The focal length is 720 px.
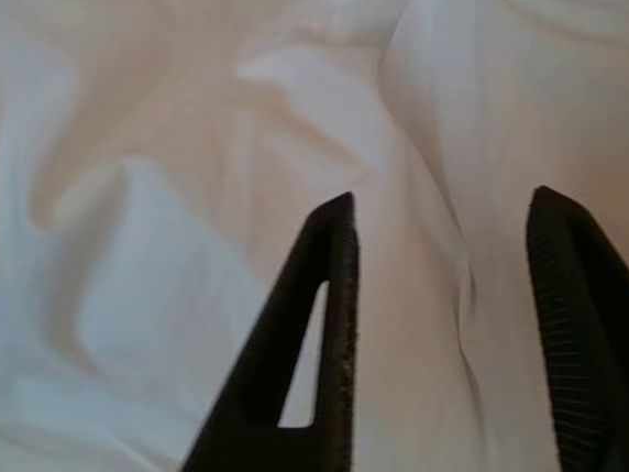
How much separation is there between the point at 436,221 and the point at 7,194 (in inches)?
4.35

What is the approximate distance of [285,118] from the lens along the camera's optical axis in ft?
0.685

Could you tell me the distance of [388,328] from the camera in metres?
0.195

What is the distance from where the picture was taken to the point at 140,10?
0.679ft

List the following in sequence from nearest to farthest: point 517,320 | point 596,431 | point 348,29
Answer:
point 596,431, point 517,320, point 348,29

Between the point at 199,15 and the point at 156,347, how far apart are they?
9.7cm

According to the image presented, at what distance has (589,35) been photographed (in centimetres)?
17.5

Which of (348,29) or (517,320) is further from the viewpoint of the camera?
(348,29)

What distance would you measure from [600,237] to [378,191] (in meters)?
0.096

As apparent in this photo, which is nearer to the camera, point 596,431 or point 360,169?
point 596,431

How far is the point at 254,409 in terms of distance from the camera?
88 millimetres

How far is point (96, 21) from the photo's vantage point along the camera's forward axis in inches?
7.87

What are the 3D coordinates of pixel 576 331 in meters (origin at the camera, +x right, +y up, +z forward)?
(0.036, -0.013, 0.095)

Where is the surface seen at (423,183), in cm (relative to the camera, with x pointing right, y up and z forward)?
(3.1, 1.5, 19.7)

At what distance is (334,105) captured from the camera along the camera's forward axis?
8.38 inches

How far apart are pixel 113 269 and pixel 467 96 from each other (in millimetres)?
105

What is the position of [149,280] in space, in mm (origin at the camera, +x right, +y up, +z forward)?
(-43, -12, 194)

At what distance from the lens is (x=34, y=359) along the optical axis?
0.688 feet

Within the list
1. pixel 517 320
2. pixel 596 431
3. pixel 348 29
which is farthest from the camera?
pixel 348 29

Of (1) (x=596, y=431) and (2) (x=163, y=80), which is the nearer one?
(1) (x=596, y=431)

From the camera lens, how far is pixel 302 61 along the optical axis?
0.220 m

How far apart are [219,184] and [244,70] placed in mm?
39
